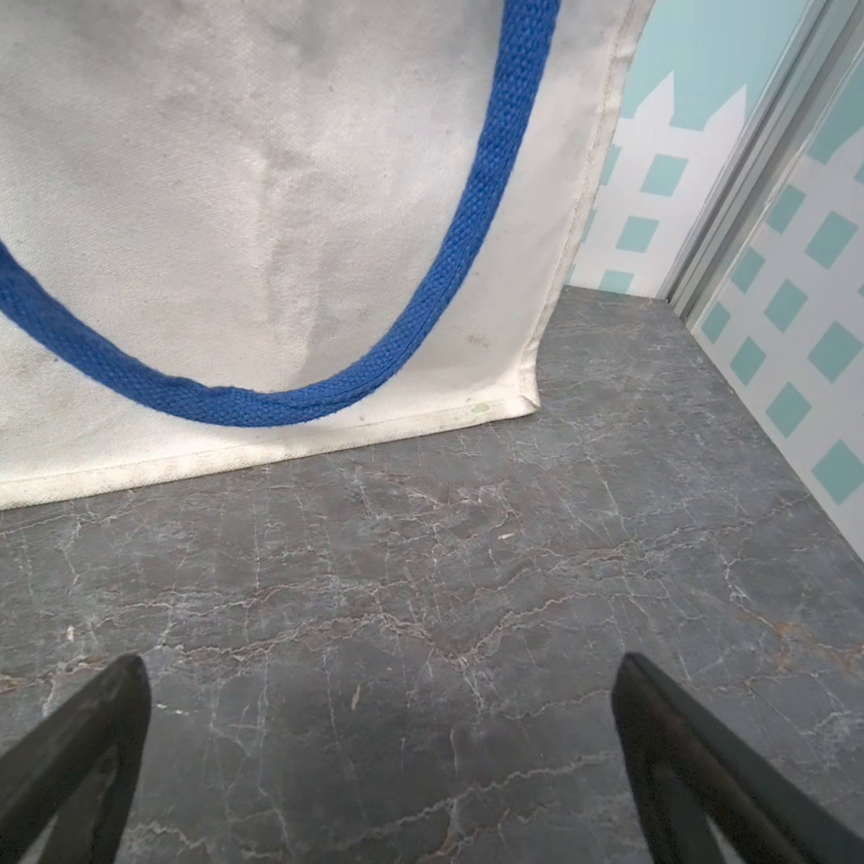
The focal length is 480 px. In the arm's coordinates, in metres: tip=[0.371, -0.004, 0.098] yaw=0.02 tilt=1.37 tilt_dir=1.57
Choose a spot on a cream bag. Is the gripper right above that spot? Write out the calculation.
Cream bag: pixel (137, 241)
Where the gripper would land: (349, 833)
Gap right in the image ≈ -0.093 m
Gap up in the image ≈ 0.124 m
Image right, in the arm's axes = (cos(yaw), sin(yaw)) = (cos(0.02), sin(0.02)) = (1.000, 0.020)
Image up, in the arm's axes = (-sin(yaw), cos(yaw)) = (-0.020, 1.000)
Move = gap right * image right + gap up * image up = -0.093 * (1.000, 0.020) + 0.124 * (-0.020, 1.000) = (-0.095, 0.122) m
Target = tip + move = (0.371, -0.004) + (-0.095, 0.122) = (0.276, 0.118) m
Length of the move = sqrt((-0.095)^2 + 0.122^2) = 0.155 m
Lined up (within 0.02 m)? 0.155 >= 0.02, so no
